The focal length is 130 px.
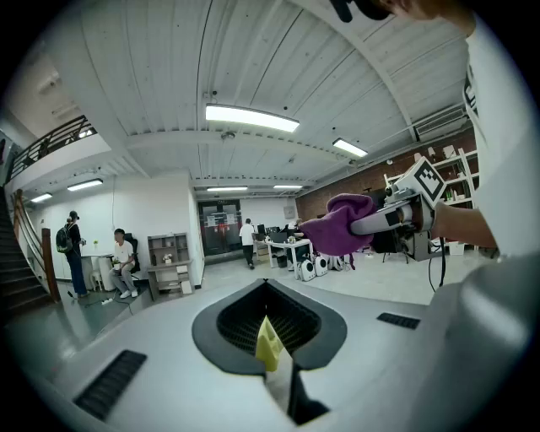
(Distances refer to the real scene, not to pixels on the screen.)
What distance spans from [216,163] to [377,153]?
467.8cm

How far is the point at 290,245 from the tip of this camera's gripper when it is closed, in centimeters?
254.4

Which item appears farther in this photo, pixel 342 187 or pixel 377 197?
pixel 342 187

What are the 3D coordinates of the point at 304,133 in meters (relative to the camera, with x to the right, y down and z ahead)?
(0.742, -1.646, 2.231)

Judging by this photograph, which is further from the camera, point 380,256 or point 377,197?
point 377,197

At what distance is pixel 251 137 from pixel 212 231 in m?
3.957

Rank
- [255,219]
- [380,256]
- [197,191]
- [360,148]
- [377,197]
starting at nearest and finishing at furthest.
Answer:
[360,148] → [380,256] → [377,197] → [197,191] → [255,219]

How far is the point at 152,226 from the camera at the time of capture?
2227 millimetres

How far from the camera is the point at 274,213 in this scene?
580.1 cm

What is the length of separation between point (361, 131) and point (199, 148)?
3.434 meters

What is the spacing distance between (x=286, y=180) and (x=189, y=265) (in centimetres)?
423.7

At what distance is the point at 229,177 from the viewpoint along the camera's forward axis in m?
3.843

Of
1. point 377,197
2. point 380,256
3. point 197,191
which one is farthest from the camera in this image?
point 197,191

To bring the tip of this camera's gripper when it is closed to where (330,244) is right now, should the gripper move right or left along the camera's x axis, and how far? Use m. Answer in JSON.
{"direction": "right", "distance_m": 0.088}

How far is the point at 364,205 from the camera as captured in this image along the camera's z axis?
165 mm

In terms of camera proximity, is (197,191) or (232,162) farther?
(197,191)

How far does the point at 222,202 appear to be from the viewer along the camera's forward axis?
17.005ft

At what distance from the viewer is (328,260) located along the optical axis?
8.456 ft

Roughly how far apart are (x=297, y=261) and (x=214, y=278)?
2231 millimetres

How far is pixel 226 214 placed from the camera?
5.188 meters

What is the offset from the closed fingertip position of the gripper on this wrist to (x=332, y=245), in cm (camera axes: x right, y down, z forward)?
(9.2, -0.8, 6.8)

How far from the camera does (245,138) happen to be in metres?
2.061

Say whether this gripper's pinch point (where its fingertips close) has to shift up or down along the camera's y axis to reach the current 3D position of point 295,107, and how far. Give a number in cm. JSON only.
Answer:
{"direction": "up", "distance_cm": 170.2}

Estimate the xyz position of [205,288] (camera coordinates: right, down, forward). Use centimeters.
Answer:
(-138.2, 164.6, 247.0)

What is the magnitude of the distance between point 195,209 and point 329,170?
4909 millimetres

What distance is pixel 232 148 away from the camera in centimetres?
242.7

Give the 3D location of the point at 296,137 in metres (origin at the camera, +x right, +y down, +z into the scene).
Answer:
(0.605, -1.618, 2.328)
